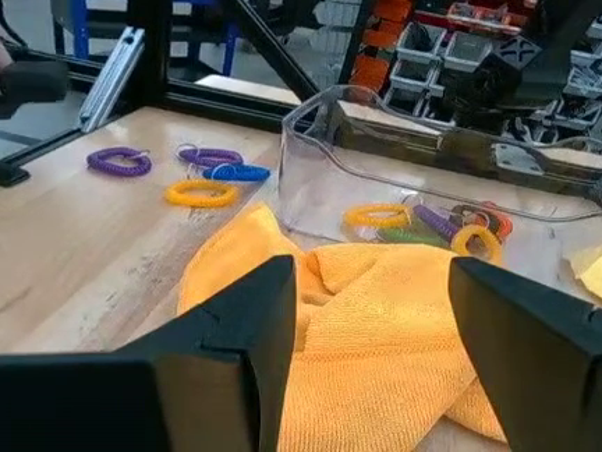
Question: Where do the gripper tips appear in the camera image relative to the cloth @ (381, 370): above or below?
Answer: above

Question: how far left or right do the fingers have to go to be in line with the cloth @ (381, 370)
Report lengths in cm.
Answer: right by 2.2 cm

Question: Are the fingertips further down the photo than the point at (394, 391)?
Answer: no

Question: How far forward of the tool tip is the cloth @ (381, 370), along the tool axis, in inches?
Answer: about 4.0 in

